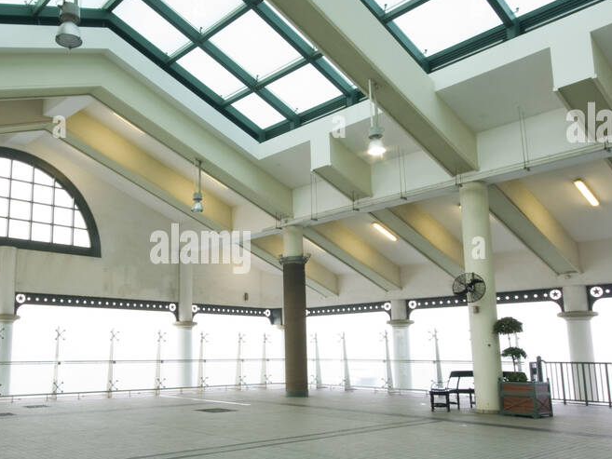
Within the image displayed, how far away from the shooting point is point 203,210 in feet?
59.2

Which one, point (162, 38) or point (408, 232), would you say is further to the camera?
point (408, 232)

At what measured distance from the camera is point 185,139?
47.1 ft

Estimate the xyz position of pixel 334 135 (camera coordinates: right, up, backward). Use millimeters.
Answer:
(576, 2281, -14144)

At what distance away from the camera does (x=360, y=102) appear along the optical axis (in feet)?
43.8

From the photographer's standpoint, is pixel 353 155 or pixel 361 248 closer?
pixel 353 155

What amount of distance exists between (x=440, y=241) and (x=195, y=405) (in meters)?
9.14

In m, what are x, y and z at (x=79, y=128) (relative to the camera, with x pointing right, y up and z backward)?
(-6.71, 2.98, -15.25)

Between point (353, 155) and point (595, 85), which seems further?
point (353, 155)

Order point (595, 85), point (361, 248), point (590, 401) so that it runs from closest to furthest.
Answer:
point (595, 85) < point (590, 401) < point (361, 248)

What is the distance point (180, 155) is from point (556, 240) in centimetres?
1045

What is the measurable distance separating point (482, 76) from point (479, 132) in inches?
71.3

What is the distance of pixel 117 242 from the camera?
58.3 feet

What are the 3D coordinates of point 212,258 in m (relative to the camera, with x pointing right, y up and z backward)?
(-3.66, -1.13, -20.30)

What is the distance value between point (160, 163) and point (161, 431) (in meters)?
10.6

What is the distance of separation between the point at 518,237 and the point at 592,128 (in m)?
4.64

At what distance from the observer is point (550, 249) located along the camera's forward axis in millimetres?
16165

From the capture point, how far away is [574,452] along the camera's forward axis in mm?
7560

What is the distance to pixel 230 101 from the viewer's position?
14903 millimetres

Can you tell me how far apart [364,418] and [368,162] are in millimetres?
7176

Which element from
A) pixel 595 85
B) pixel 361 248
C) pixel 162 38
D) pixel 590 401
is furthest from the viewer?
pixel 361 248

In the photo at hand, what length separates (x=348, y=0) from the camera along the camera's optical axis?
10625 millimetres

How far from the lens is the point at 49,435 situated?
302 inches
